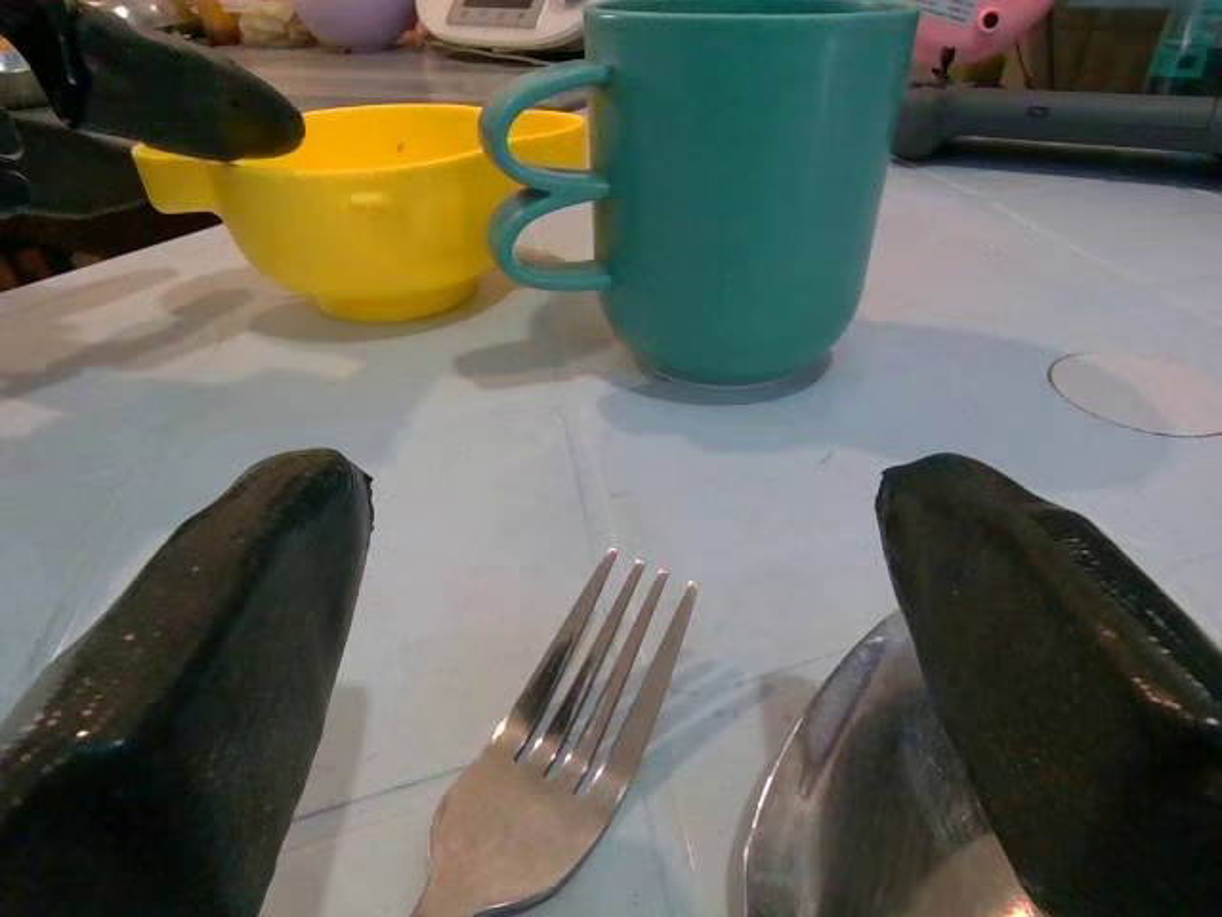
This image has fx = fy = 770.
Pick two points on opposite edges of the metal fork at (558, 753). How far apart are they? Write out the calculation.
True span ≈ 2.3 cm
Opposite edges: (506, 718), (624, 797)
Apparent span = √((624 − 506)² + (797 − 718)²) = 142 px
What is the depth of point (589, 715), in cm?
12.3
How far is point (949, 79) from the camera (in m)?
0.453
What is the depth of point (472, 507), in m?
0.174
